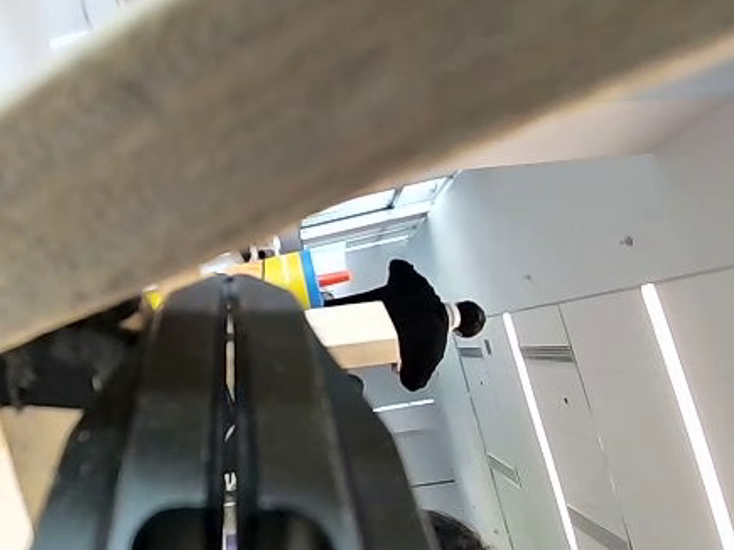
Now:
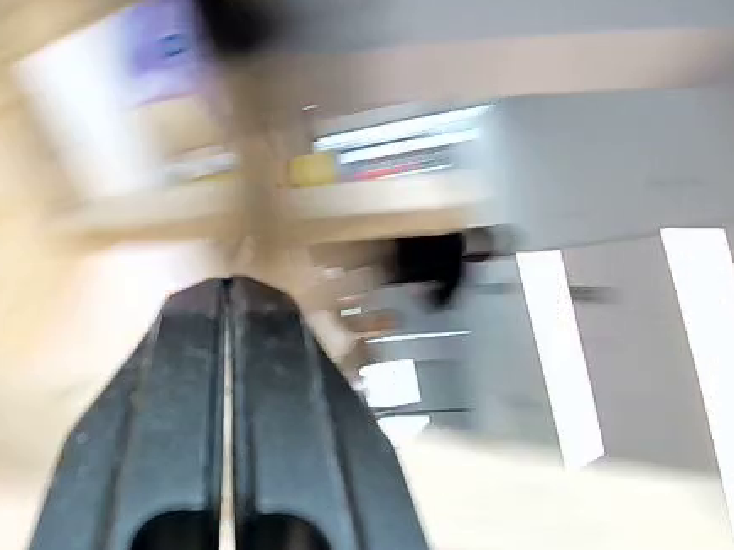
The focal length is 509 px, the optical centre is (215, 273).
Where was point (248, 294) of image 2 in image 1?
on the gripper
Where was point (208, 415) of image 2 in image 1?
on the gripper
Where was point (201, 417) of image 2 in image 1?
on the gripper
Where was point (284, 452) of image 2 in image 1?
on the gripper
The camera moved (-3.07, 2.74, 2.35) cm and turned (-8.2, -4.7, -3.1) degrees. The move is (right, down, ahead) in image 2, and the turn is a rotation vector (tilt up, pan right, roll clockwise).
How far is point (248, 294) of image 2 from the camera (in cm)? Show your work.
In image 1: it moves with the camera, so can't triangulate
Estimated depth: about 8.3 cm
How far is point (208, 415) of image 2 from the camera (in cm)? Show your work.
In image 1: it moves with the camera, so can't triangulate
Estimated depth: about 6.2 cm
